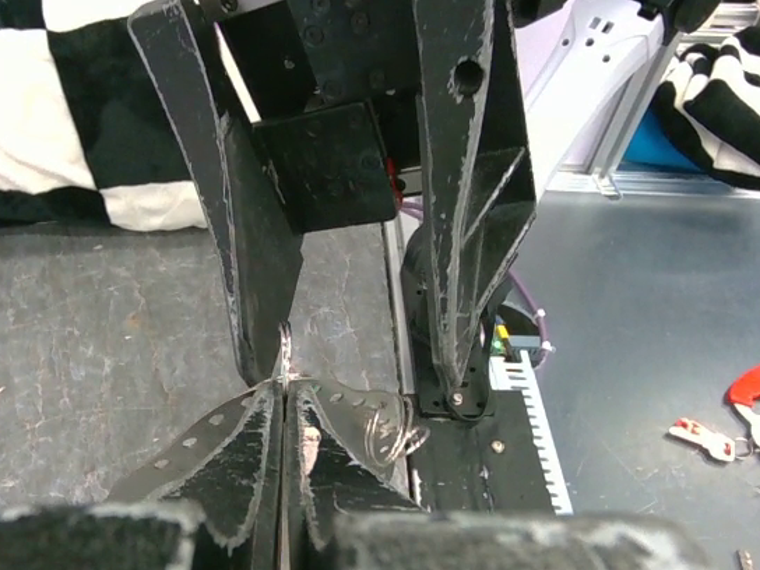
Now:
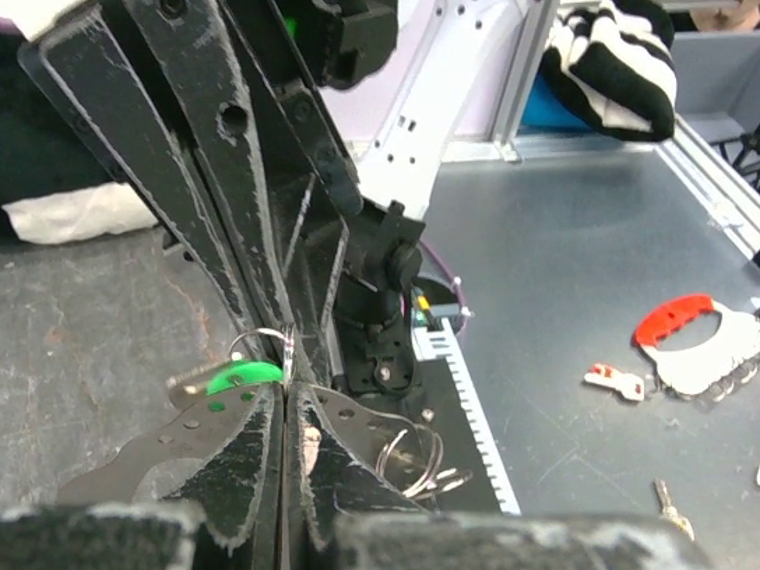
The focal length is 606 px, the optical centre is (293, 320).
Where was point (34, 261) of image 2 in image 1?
[121, 246]
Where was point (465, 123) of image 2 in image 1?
[572, 153]
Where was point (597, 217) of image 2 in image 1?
[697, 263]
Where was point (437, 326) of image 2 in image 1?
[515, 357]
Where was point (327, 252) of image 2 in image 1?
moved
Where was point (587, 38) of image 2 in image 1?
[707, 75]
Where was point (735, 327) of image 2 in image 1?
out of view
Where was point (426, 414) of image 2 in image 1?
[496, 446]
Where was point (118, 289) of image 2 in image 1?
[198, 282]
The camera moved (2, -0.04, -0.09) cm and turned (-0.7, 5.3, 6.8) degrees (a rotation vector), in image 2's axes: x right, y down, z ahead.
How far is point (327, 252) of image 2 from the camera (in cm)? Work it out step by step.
In image 1: it moved, so can't triangulate
Depth by eye ~ 20.2 cm
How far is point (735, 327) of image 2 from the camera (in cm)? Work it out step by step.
In image 1: out of view, so can't triangulate
Depth by eye ~ 61.0 cm
